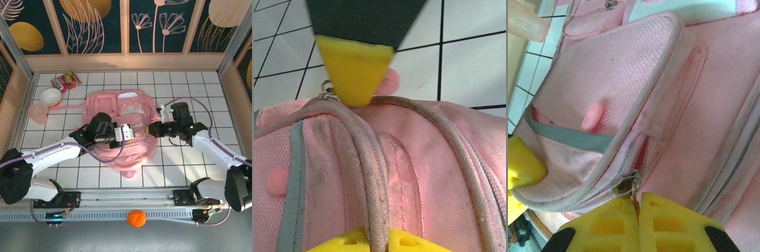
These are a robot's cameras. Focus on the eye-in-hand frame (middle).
The side of the gripper that the bag near column 451, row 188 is on is the right.
The approach depth from the fingertips to the bag near column 451, row 188 is about 1.7 centimetres.
